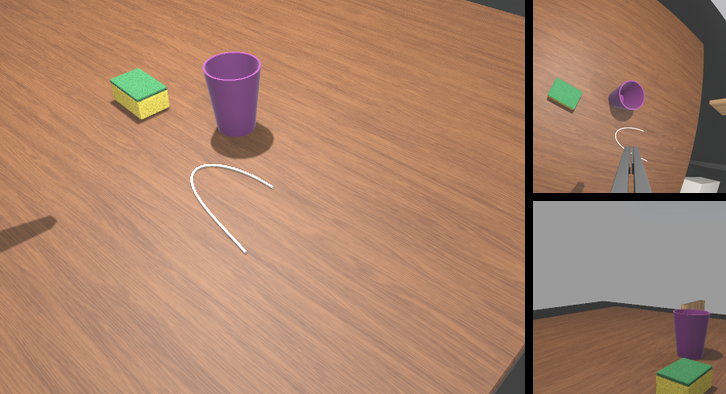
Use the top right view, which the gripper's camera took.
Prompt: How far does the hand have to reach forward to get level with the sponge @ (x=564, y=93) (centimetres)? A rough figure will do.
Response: 25 centimetres

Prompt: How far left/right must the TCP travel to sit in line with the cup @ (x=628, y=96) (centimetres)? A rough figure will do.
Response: left: 1 centimetre

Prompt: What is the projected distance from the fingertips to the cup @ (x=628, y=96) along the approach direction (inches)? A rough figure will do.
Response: 15 inches

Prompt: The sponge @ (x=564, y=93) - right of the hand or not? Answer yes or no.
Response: no

